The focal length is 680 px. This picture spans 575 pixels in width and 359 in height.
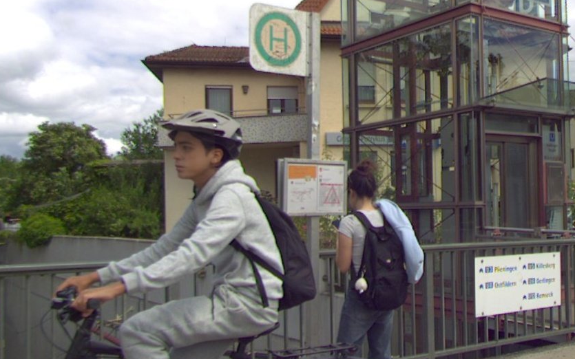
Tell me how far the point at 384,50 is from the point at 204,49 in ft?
62.5

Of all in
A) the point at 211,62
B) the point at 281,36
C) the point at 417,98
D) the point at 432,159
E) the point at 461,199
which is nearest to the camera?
the point at 281,36

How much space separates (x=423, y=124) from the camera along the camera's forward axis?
31.4 feet

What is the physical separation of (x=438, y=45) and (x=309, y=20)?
641 cm

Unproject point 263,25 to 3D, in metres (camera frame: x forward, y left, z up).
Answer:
(4.26, 0.13, 0.90)

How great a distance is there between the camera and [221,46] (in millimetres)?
30170

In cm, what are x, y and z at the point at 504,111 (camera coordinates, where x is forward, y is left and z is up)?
(846, -279, 85)

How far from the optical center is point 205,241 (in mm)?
2456

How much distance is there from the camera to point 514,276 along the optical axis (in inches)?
229

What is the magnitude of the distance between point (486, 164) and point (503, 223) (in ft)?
7.51

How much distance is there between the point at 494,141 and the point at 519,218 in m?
1.49

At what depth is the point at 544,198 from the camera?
8744 millimetres

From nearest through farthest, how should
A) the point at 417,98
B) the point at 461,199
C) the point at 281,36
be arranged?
the point at 281,36 → the point at 461,199 → the point at 417,98

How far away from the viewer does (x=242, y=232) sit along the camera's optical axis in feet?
8.19

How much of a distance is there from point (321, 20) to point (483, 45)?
632 centimetres

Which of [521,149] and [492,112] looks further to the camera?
[521,149]

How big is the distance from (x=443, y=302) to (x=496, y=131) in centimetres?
224

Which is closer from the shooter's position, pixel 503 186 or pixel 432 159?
pixel 503 186

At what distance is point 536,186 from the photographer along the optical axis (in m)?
8.85

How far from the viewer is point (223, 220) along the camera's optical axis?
2505 mm

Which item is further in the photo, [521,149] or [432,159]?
[432,159]

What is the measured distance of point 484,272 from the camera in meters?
5.67

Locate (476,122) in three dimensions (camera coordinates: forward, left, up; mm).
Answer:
(8150, -2327, 684)
